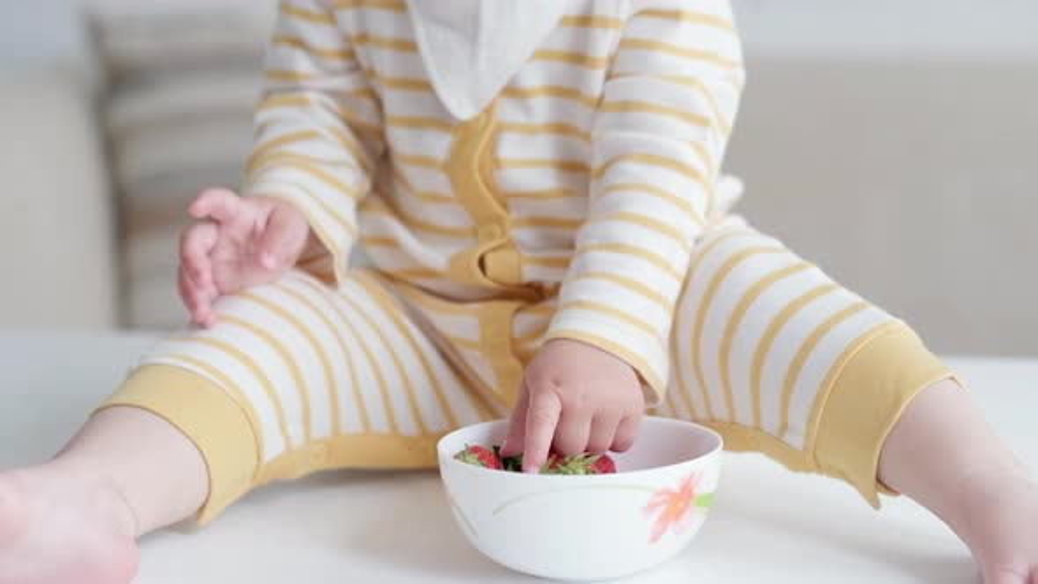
How big is the bowl rim along its longest side?
=> 11.5 cm.
depth of the bowl rim
=> 83.4 cm.
